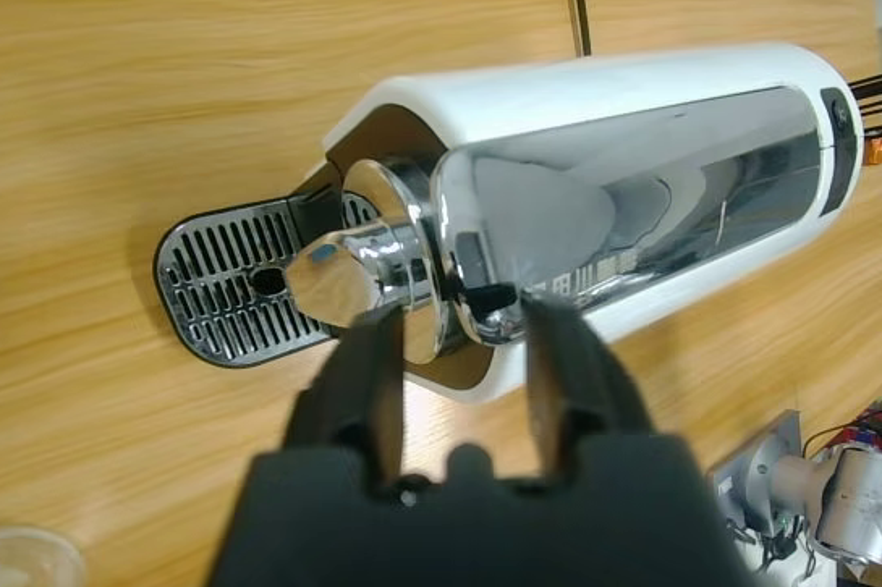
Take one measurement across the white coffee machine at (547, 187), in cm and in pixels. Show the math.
True size: about 31.1 cm
Opposite edges: (199, 357), (817, 57)
Apparent size = sqrt((817 - 199)^2 + (357 - 57)^2) = 687 px
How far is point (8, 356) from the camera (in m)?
0.234
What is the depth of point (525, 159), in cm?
12.5
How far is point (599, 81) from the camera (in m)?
0.142
